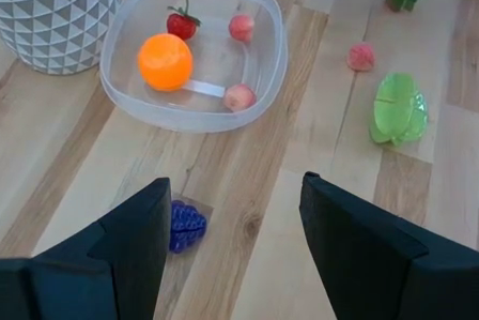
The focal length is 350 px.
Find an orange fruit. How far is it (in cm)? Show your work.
Position in the image: (166, 61)
Edge pixels: (165, 33), (165, 91)
Size in the image = 91 - 33 = 58 px
Real size: about 5.4 cm
Distance from the camera = focal length * real size / size in the image = 350 * 5.4 / 58 = 32.6 cm
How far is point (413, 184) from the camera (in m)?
0.319
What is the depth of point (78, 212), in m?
0.311
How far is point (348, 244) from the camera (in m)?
0.076
